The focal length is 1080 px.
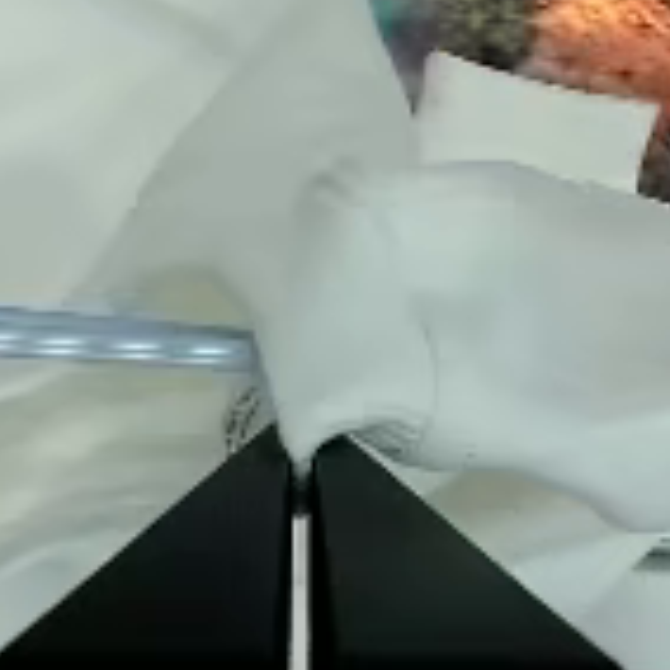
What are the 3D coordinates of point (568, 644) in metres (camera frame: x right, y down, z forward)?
(0.032, 0.042, 0.149)

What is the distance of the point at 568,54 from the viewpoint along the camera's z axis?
447 millimetres

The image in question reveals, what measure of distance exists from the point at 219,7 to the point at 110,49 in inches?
1.86

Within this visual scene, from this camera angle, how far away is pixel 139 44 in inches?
16.74

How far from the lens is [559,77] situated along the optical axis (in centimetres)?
44.9

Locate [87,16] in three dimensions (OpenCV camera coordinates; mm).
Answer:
(-97, -125, 419)

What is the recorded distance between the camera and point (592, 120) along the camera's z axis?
0.43m

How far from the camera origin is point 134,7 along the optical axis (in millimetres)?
425

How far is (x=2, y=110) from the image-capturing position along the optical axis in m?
0.42

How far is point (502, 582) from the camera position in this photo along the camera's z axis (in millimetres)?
167

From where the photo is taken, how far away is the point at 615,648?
50.3 centimetres

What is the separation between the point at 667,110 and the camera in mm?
451

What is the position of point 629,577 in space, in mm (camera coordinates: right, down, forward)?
(133, 110, 495)
